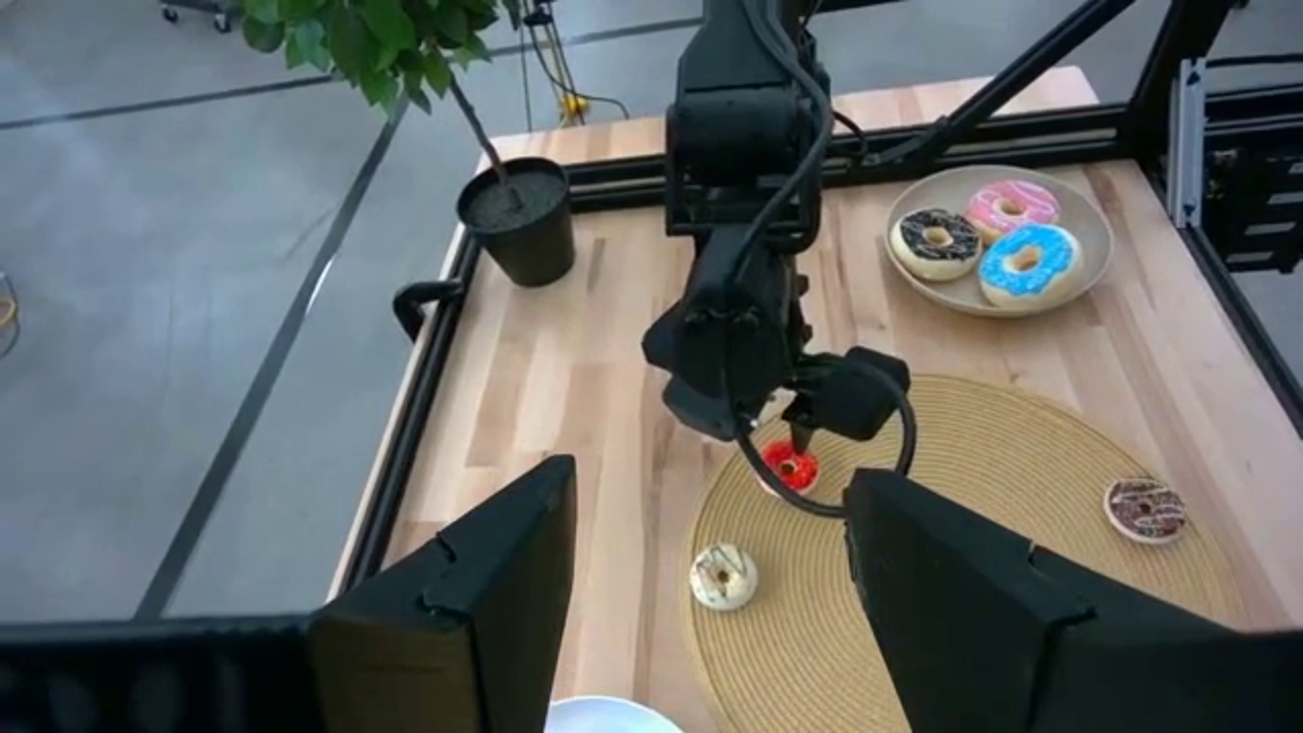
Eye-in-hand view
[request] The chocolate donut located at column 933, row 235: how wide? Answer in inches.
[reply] It's about 3.1 inches across.
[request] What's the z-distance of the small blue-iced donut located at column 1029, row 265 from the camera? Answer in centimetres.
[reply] Roughly 57.1 centimetres from the viewpoint.
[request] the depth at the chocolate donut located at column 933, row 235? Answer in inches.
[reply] It's 24.6 inches away.
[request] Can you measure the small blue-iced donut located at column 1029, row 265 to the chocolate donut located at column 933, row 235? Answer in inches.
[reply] Close to 3.5 inches.
